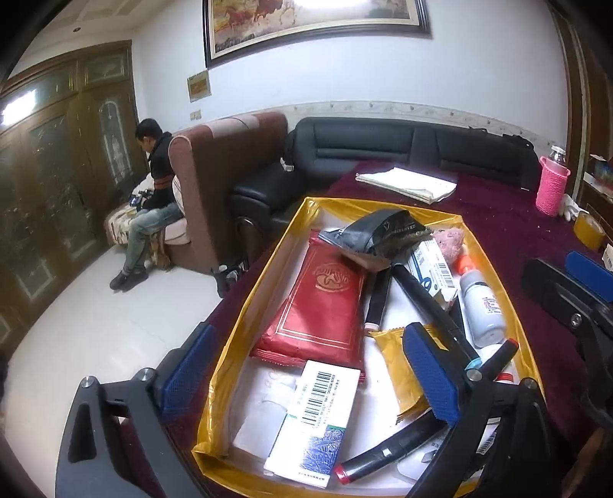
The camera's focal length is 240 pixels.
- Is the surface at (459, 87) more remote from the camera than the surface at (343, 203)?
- yes
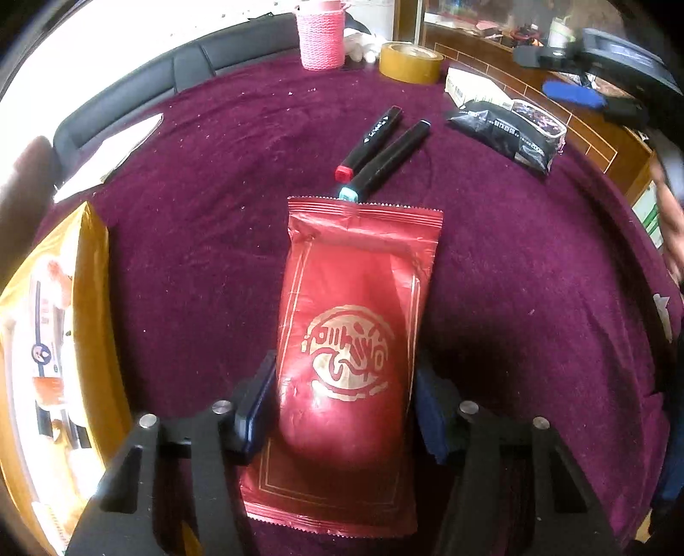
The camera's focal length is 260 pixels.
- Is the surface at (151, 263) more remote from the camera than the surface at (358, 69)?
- no
